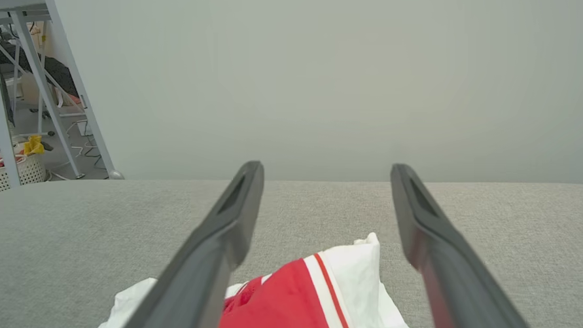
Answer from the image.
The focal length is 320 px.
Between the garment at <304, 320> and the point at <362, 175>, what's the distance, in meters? Somewhere around 0.515 m.
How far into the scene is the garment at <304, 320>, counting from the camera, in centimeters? Roughly 20.5 cm.
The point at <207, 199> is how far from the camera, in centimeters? About 47.3 cm.
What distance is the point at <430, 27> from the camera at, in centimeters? Maybe 52.6 cm.
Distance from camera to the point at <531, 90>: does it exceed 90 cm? no
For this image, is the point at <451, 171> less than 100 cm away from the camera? yes
